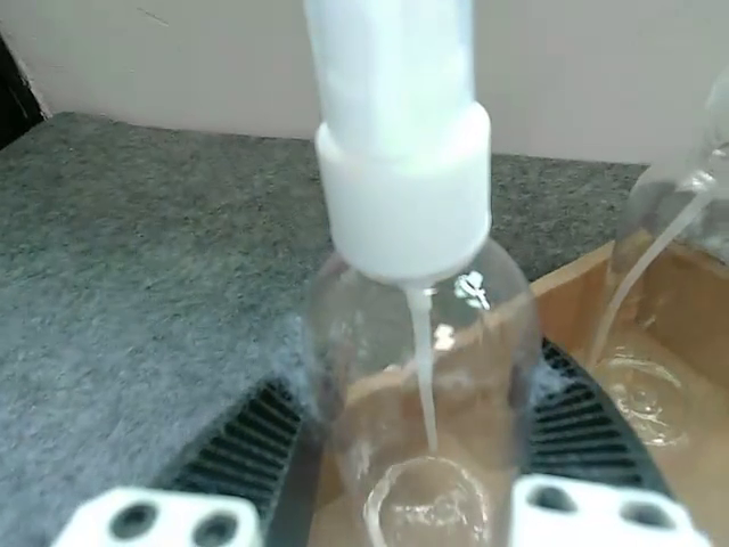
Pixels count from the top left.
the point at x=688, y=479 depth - 155 millimeters
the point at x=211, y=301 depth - 243 millimeters
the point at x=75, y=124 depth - 405 millimeters
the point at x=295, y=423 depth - 100 millimeters
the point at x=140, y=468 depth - 184 millimeters
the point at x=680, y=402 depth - 172 millimeters
